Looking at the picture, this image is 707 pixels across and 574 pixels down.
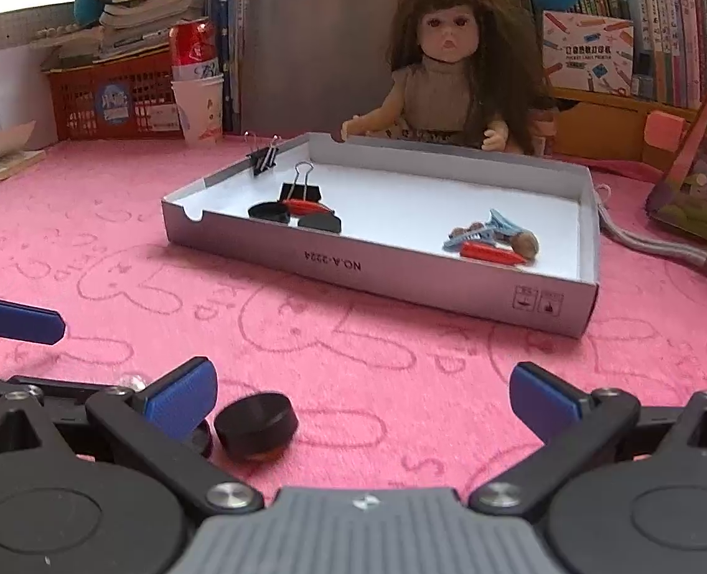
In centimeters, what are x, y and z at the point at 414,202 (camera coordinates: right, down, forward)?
(5.4, -7.5, 40.3)

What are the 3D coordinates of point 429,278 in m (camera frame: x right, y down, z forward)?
(0.042, -0.004, 0.256)

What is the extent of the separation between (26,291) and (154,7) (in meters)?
0.518

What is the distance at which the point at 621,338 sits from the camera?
0.233 m

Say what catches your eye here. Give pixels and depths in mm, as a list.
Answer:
- box (373,265): 267 mm
- black cap (256,425): 169 mm

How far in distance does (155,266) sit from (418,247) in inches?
7.54

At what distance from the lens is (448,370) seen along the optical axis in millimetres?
222

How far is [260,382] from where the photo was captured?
21.8cm

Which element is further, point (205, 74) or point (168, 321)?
point (205, 74)

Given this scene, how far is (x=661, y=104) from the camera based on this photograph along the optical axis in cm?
44.7

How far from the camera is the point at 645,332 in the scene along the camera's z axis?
235mm

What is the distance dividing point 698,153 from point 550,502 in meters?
0.388

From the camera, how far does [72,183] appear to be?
0.503m

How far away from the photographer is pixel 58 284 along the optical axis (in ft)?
0.966

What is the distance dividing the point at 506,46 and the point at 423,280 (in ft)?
1.052

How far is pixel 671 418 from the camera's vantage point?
0.248ft

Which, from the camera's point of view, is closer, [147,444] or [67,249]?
[147,444]
